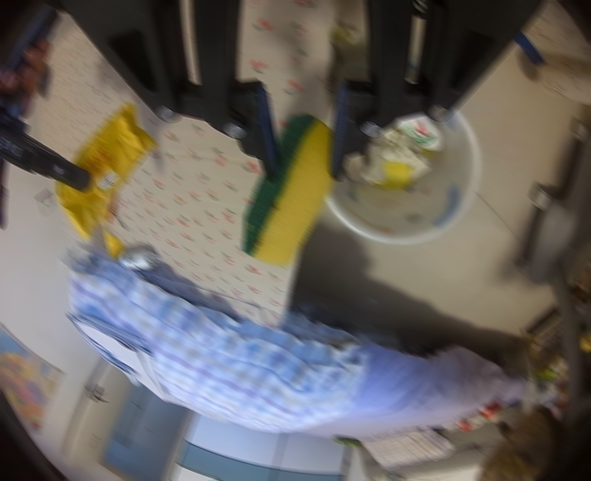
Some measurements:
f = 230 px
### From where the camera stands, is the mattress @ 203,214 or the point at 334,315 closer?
The mattress @ 203,214

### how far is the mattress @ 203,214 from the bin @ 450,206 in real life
Approximately 33.0 cm

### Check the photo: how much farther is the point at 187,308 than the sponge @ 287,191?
Approximately 26.6 cm

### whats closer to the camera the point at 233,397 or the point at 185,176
The point at 185,176

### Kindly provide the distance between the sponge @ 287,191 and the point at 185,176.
Approximately 22.8 cm

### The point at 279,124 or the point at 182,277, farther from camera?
The point at 182,277

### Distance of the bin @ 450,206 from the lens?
Approximately 23.8 cm

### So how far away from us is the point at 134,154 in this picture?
Approximately 17.5 cm

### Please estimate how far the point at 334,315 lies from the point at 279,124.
Approximately 83.1 cm

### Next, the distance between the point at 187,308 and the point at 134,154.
Approximately 30.1 cm

